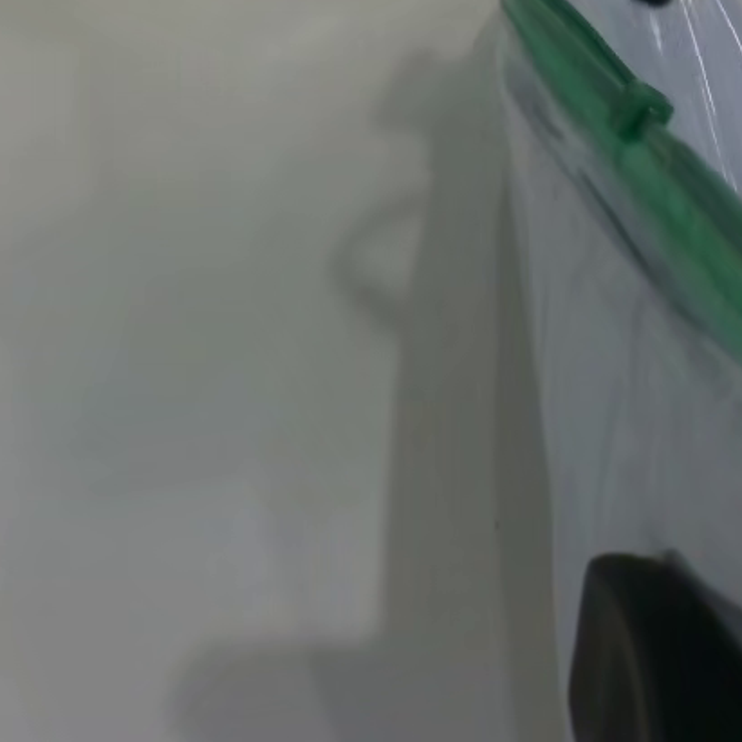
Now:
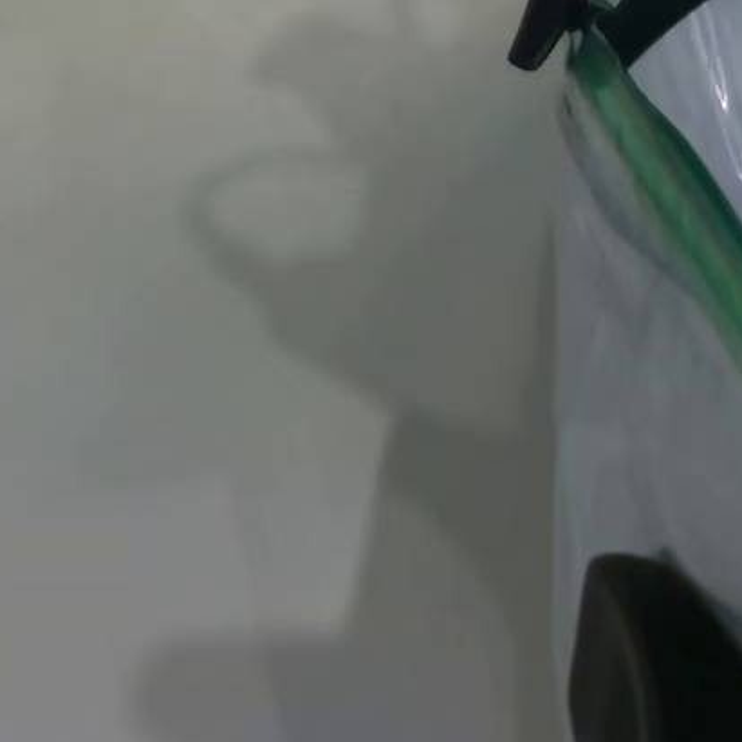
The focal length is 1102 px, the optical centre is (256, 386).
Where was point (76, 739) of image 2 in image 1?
[119, 682]
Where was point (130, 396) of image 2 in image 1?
[166, 351]
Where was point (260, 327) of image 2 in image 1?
[292, 283]
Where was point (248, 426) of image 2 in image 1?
[281, 379]
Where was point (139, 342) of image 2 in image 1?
[174, 299]
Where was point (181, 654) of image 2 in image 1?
[219, 600]
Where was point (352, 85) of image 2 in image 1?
[380, 45]
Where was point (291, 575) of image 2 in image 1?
[326, 522]
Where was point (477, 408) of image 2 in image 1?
[508, 358]
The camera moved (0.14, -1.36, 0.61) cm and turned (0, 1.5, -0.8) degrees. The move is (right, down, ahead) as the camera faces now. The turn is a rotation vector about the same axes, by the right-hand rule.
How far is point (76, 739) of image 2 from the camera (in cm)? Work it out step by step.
In image 1: (119, 682)
Lens distortion: small
Without the rotation = (119, 682) rotated by (0, -1.5, 0.8) degrees = (85, 681)
Parallax in y = 681 − 739 = -58 px
Pixels from centre = 681 − 386 = 295 px
Depth = (focal length × move down − pixels from centre × move ahead) ÷ parallax = (1102 × (-1.36) − 295 × 0.61) ÷ (-58) = (-1498.72 − 179.95) ÷ (-58) = -1678.67 ÷ (-58) = 28.9 cm
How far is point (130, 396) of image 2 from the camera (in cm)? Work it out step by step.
In image 1: (166, 351)
Lens distortion: small
Without the rotation = (166, 351) rotated by (0, -1.5, 0.8) degrees = (137, 349)
Parallax in y = 349 − 396 = -47 px
Pixels from centre = 349 − 386 = -37 px
Depth = (focal length × move down − pixels from centre × move ahead) ÷ parallax = (1102 × (-1.36) − (-37) × 0.61) ÷ (-47) = (-1498.72 − (-22.57)) ÷ (-47) = -1476.15 ÷ (-47) = 31.4 cm
